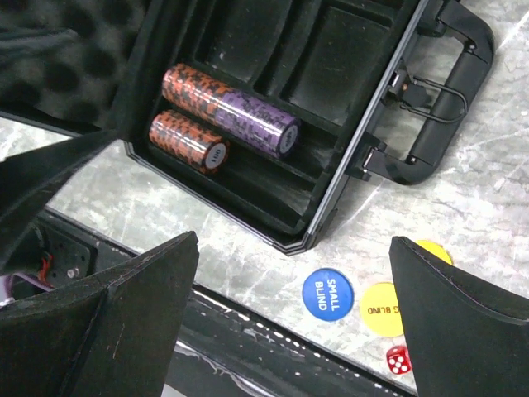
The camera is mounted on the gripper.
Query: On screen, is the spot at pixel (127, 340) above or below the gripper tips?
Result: The spot at pixel (127, 340) appears below the gripper tips in the 2D image.
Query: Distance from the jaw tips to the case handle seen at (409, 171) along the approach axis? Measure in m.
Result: Something like 0.119 meters.
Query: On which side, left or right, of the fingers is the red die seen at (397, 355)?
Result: Easy: right.
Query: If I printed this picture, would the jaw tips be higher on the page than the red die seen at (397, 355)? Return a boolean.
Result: True.
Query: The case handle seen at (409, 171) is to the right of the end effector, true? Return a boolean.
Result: true
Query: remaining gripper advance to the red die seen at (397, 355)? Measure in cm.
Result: Estimated 1.3 centimeters.
